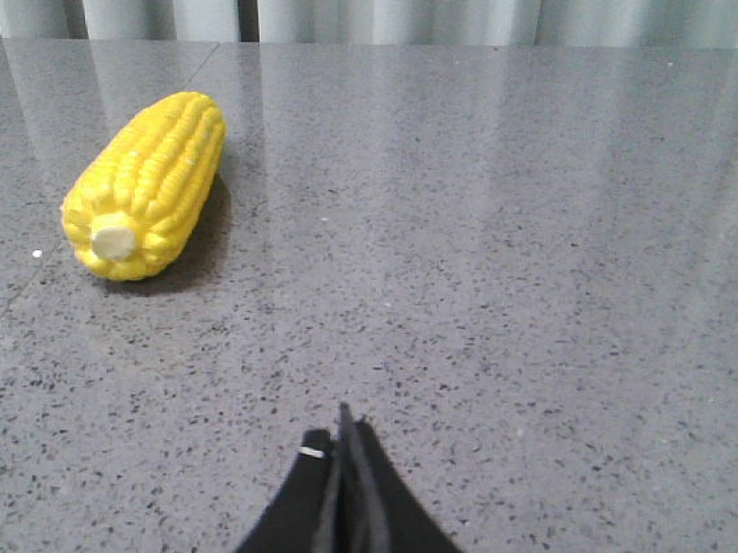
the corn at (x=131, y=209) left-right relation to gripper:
left
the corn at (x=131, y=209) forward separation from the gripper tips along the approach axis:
140 millimetres
